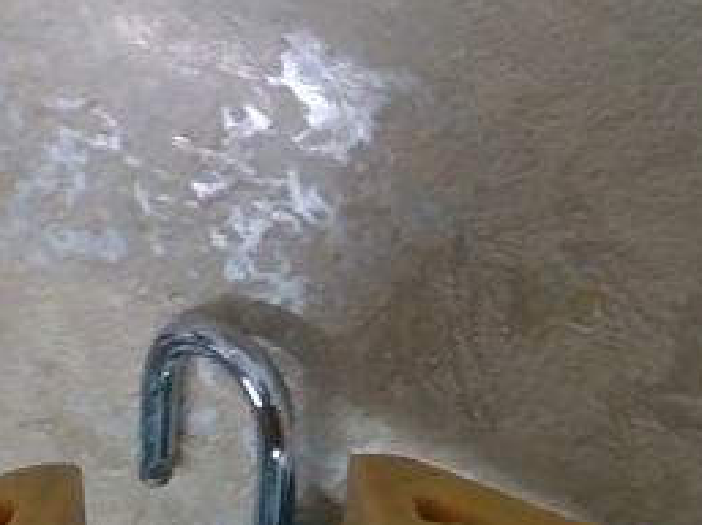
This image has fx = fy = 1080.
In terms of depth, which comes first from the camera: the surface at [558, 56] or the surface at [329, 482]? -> the surface at [558, 56]
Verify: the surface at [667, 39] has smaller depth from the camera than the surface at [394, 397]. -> yes
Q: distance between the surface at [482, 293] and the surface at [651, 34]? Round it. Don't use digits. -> three centimetres
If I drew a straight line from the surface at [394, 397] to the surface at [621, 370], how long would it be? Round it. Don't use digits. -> two centimetres
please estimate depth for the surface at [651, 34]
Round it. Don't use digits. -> nine centimetres
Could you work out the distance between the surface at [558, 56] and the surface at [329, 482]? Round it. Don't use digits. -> five centimetres
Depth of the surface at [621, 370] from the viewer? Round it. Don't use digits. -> ten centimetres
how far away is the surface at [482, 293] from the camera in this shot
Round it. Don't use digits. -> ten centimetres
